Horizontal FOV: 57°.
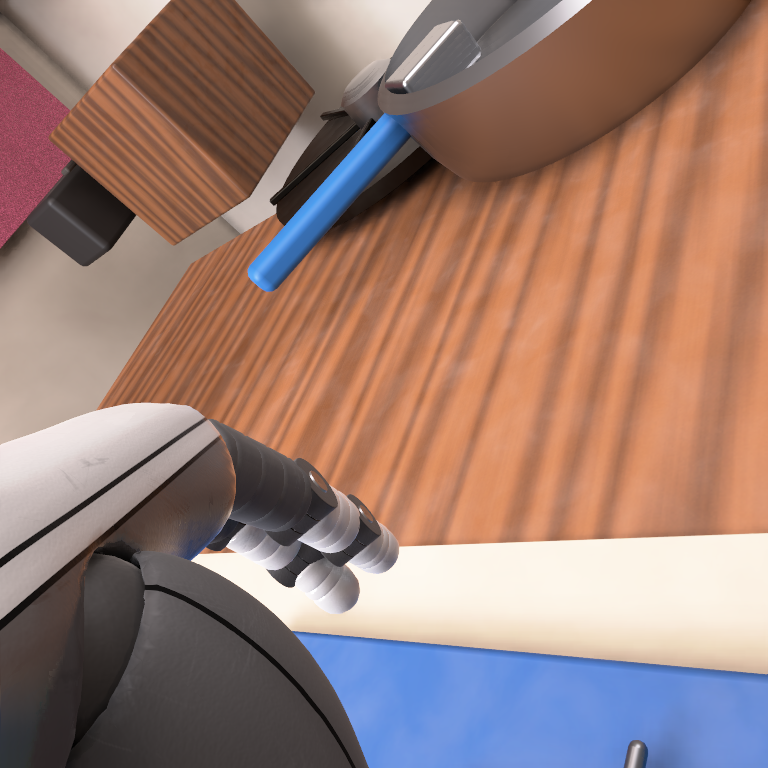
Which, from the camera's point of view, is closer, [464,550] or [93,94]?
[464,550]

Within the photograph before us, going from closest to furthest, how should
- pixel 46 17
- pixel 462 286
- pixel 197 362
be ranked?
pixel 462 286 → pixel 197 362 → pixel 46 17

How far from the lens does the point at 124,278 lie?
223.6 centimetres

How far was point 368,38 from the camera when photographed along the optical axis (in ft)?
5.926

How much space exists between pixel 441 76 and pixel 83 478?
79.4 centimetres

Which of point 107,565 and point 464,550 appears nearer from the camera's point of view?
point 107,565

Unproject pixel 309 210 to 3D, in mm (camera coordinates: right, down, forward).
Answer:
(-83, -194, 793)

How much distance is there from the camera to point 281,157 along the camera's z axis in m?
2.227

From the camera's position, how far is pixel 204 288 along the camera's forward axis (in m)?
1.336

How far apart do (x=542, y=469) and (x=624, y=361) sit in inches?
3.71

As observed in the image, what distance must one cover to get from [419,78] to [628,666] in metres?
0.655

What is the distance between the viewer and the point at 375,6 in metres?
1.732

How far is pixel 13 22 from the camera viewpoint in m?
2.131

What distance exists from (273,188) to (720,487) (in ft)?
7.081

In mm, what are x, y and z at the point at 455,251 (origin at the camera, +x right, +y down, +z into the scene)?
(76, -140, 752)

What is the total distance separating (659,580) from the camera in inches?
14.60

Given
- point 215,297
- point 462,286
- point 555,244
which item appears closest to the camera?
point 555,244

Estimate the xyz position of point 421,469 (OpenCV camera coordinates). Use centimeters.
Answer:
(3.0, 6.8, 56.6)

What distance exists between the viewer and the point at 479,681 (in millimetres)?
380

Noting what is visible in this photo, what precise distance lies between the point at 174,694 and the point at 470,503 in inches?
17.34

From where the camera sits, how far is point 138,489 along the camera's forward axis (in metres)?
0.097

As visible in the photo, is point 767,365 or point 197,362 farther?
point 197,362

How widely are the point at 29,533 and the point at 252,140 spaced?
1.612m
